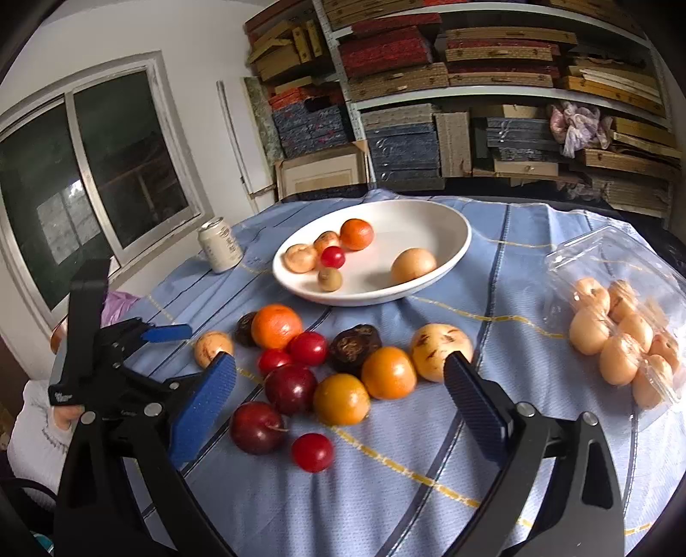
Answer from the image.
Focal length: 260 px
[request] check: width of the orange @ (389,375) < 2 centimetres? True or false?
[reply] false
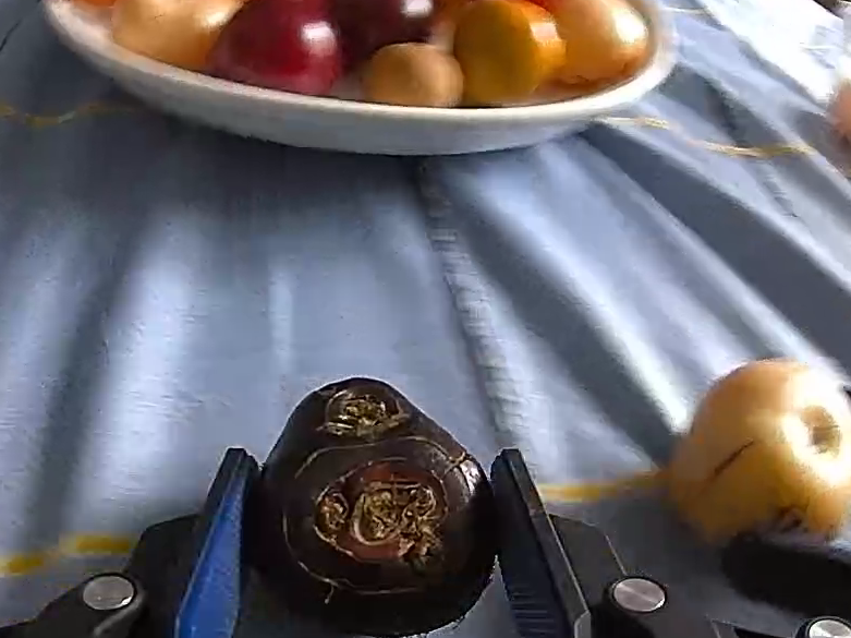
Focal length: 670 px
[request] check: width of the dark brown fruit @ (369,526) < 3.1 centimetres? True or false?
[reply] false
